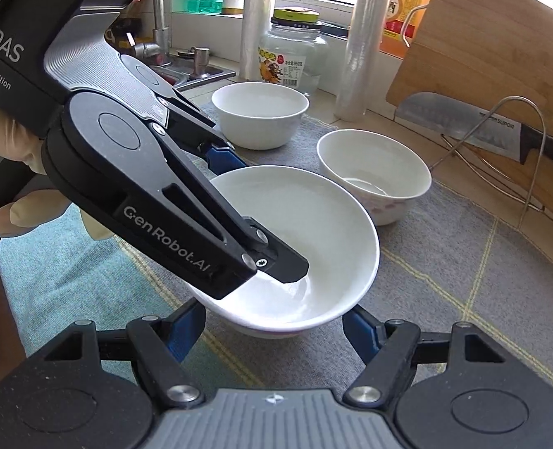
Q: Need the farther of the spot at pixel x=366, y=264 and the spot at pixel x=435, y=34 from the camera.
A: the spot at pixel x=435, y=34
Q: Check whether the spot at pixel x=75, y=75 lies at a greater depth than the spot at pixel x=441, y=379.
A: yep
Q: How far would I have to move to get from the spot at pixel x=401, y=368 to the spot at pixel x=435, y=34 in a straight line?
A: 41.9 centimeters
